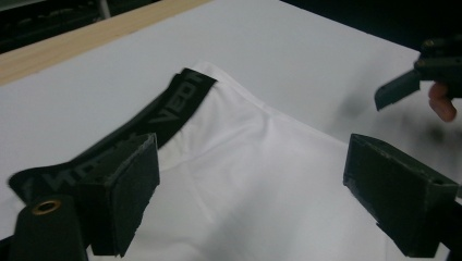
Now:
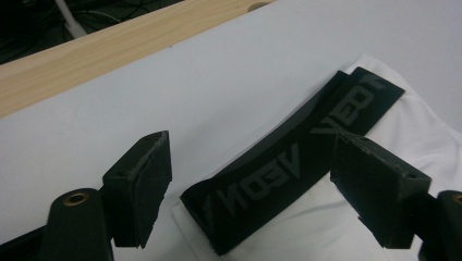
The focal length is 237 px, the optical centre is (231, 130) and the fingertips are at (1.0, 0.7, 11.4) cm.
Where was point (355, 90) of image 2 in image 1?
[183, 85]
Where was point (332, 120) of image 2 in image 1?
[167, 110]
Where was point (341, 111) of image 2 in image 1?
[174, 103]
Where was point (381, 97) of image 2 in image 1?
[200, 87]
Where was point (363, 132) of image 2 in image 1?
[188, 115]
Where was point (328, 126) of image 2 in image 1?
[163, 116]
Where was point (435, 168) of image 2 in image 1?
[246, 134]
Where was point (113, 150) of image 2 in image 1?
out of view
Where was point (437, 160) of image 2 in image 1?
[248, 128]
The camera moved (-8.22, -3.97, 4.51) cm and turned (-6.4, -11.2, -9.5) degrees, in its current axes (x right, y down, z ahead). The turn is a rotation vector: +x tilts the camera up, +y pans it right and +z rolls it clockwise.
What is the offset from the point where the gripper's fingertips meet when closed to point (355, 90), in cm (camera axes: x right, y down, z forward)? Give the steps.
In image 1: (183, 85)
Lens distortion: small
Without the rotation = (183, 85) rotated by (6.4, 11.2, 9.5) degrees = (239, 54)
Disparity in x = 239 − 355 = -116 px
Pixels from centre = 239 − 231 = 8 px
Depth = (focal length × move right − pixels from centre × move ahead) / disparity = (237 × (-8.22) − 8 × 4.51) / (-116) = (-1948.14 − 36.08) / (-116) = -1984.22 / (-116) = 17.1 cm
Right of the camera = (x − centre x) × depth / focal length = (355 − 231) × 17.1 / 237 = 8.9 cm
Down from the camera = (y − centre y) × depth / focal length = (90 − 130) × 17.1 / 237 = -2.9 cm
From the fingertips = (right, down, depth) − fingertips = (8.9, -2.9, 17.1) − (1.0, 0.7, 11.4) = (7.9, -3.6, 5.7) cm
If I closed now, would that point be between the fingertips? no
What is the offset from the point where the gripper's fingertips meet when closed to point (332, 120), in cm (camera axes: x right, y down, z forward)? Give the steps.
In image 1: (167, 110)
Lens distortion: small
Without the rotation = (167, 110) rotated by (6.4, 11.2, 9.5) degrees = (220, 78)
Disparity in x = 220 − 332 = -112 px
Pixels from centre = 220 − 231 = -11 px
Depth = (focal length × move right − pixels from centre × move ahead) / disparity = (237 × (-8.22) − (-11) × 4.51) / (-112) = (-1948.14 − (-49.61)) / (-112) = -1898.53 / (-112) = 17.0 cm
Right of the camera = (x − centre x) × depth / focal length = (332 − 231) × 17.0 / 237 = 7.2 cm
Down from the camera = (y − centre y) × depth / focal length = (120 − 130) × 17.0 / 237 = -0.7 cm
From the fingertips = (right, down, depth) − fingertips = (7.2, -0.7, 17.0) − (1.0, 0.7, 11.4) = (6.2, -1.4, 5.6) cm
If I closed now, would that point be between the fingertips? no
